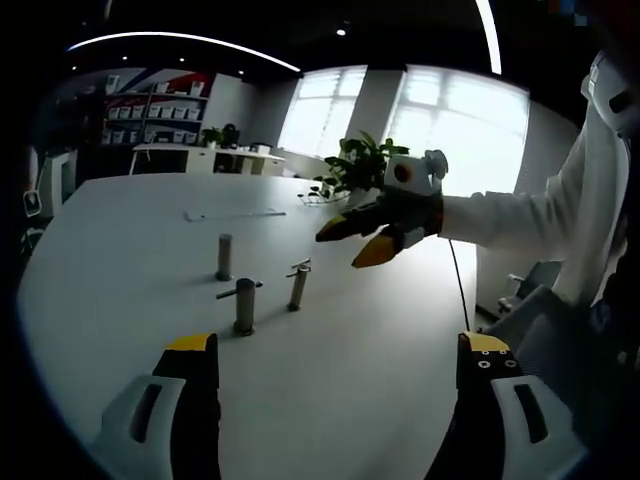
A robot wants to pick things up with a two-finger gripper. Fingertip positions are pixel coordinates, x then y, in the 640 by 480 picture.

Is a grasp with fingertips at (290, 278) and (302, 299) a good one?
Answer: Yes

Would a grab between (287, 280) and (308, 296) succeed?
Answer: Yes

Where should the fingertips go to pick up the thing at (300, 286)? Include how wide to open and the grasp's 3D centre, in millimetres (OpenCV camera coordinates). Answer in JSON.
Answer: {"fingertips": [[277, 287], [318, 286]], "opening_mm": 56, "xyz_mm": [-44, 54, 263]}

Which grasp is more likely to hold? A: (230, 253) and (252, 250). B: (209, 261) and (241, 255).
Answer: B

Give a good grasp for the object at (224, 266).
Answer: [[211, 255], [238, 257]]

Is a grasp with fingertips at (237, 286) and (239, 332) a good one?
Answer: Yes

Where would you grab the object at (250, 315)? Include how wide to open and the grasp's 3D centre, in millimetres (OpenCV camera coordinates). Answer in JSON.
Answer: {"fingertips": [[201, 309], [276, 307]], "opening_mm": 81, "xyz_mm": [-96, 66, 194]}

